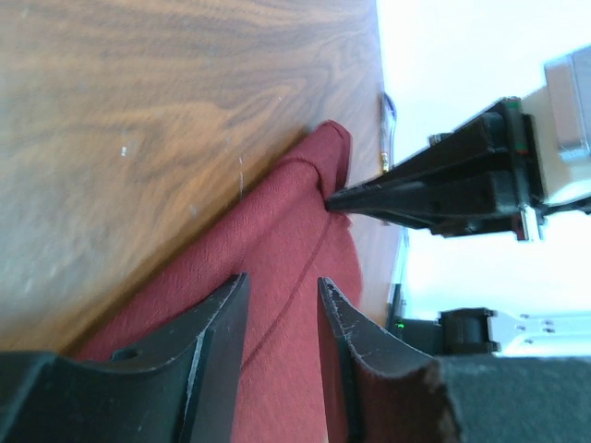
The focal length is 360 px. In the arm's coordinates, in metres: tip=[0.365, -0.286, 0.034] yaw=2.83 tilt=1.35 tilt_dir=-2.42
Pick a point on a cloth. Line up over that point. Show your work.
Cloth: at (280, 237)
Spot straight below the gripper: (235, 283)
Gap right in the image ≈ 0.039 m
Gap up in the image ≈ 0.024 m
Image right, in the arm's axes = (cos(yaw), sin(yaw)) = (cos(2.83), sin(2.83)) = (-0.952, 0.307)
Image up, in the arm's axes = (-sin(yaw), cos(yaw)) = (-0.307, -0.952)
Move = gap right × image right + gap up × image up = 0.039 × (-0.952, 0.307) + 0.024 × (-0.307, -0.952) = (-0.044, -0.011) m
Target = tip + move = (0.365, -0.286) + (-0.044, -0.011) = (0.321, -0.297) m
Distance to move = √((-0.044)² + (-0.011)²) = 0.045 m
Lined up already (within 0.02 m)? 0.045 ≥ 0.02, so no
